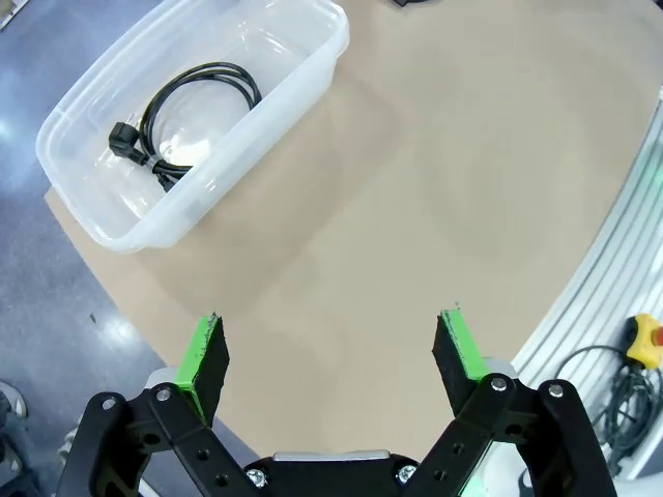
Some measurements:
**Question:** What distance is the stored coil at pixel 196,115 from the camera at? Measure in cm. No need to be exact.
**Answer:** 42 centimetres

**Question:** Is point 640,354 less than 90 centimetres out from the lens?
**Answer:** yes

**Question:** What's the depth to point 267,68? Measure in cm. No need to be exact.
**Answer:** 43 centimetres

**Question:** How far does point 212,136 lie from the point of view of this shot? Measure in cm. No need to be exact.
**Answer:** 41 centimetres

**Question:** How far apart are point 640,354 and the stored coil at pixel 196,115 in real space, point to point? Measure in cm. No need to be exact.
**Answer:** 77 centimetres

